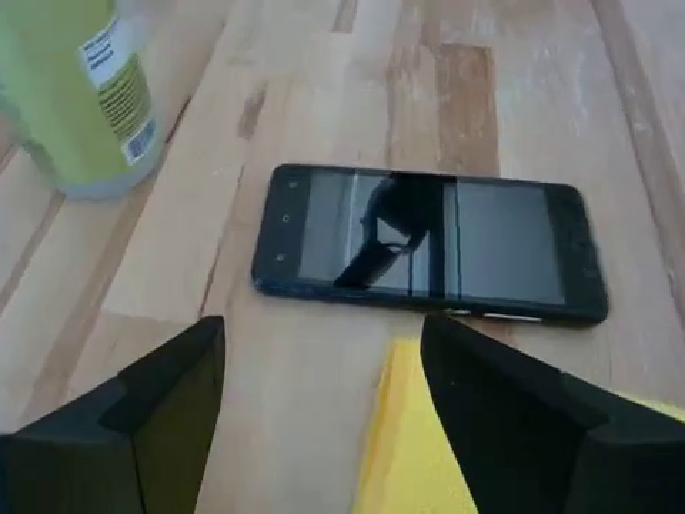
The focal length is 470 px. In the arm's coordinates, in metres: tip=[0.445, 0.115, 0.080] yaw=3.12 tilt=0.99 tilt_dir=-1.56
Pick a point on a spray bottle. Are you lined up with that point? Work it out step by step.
Spray bottle: at (60, 86)
Going straight down, the gripper lands at: (323, 432)
Error right in the picture: about -0.108 m
Error up in the picture: about 0.123 m
Picture right, in the arm's axes = (cos(yaw), sin(yaw)) = (cos(3.12), sin(3.12)) = (-1.000, 0.022)
Picture up, in the arm's axes = (-sin(yaw), cos(yaw)) = (-0.022, -1.000)
Move = error right * picture right + error up * picture up = -0.108 * (-1.000, 0.022) + 0.123 * (-0.022, -1.000) = (0.105, -0.125) m
Goal = tip + move = (0.445, 0.115) + (0.105, -0.125) = (0.550, -0.010) m
Distance to move = sqrt(0.105^2 + (-0.125)^2) = 0.163 m
Lined up (within 0.02 m)? 0.163 >= 0.02, so no
